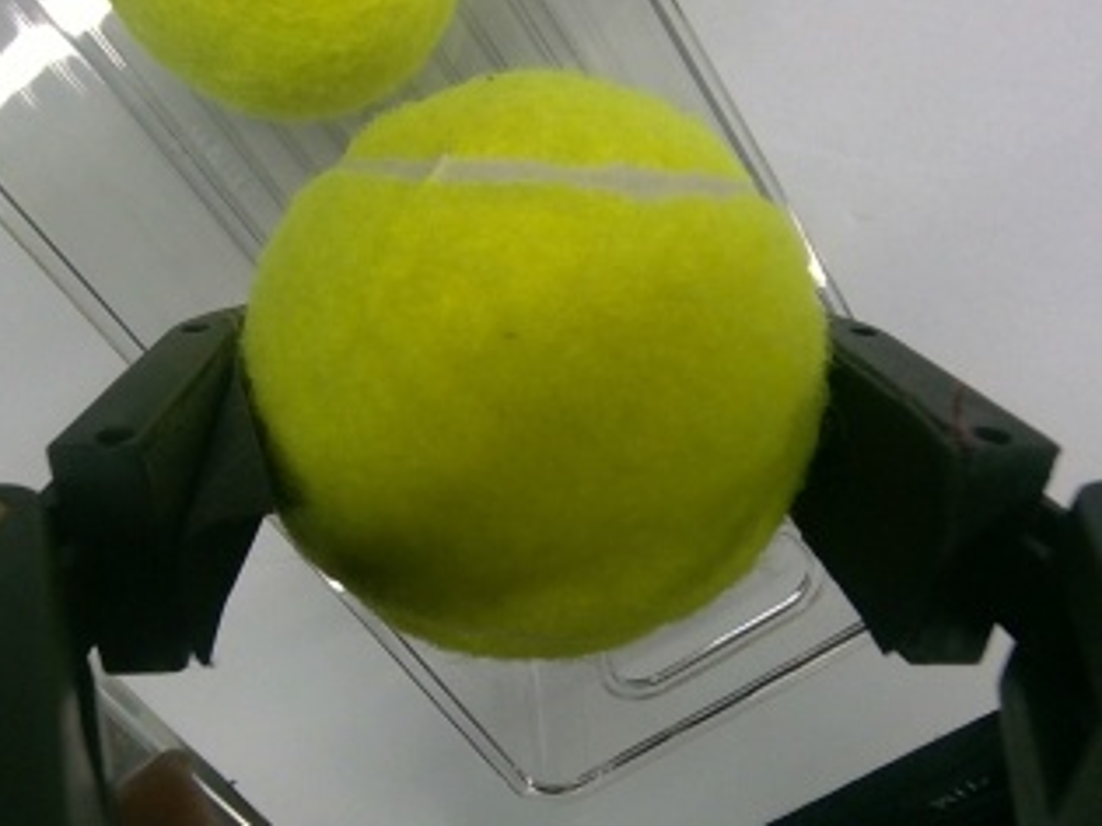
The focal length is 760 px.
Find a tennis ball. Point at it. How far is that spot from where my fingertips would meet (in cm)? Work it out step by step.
Where the fingertips would meet: pixel (516, 373), depth: about 10.8 cm
Tennis ball: pixel (299, 50), depth: about 12.0 cm
Ahead = object depth - fingertip depth = 12.0 - 10.8 = 1.2 cm
Right of the fingertips: about -3.4 cm
Down from the fingertips: about -5.2 cm
Distance = sqrt(ahead^2 + right^2 + down^2) = sqrt(1.2^2 + (-3.4)^2 + (-5.2)^2) = 6.3 cm
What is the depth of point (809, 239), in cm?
18.9
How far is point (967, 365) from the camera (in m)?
0.201
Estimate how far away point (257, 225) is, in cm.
18.5
